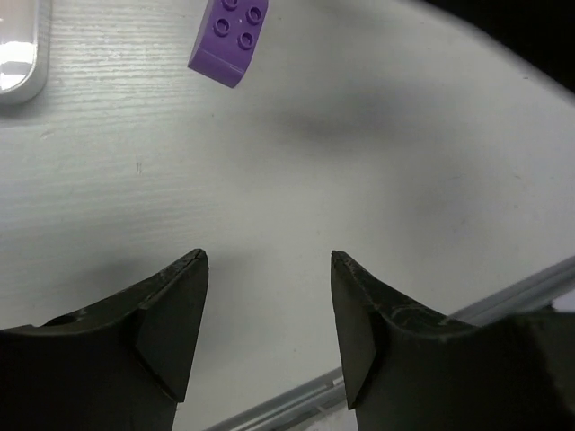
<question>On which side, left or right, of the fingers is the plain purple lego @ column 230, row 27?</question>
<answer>left</answer>
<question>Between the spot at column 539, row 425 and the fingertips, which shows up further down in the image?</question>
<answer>the spot at column 539, row 425</answer>
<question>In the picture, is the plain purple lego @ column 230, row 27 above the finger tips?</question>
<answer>yes</answer>
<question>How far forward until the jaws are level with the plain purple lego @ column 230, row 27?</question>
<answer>13.4 cm</answer>
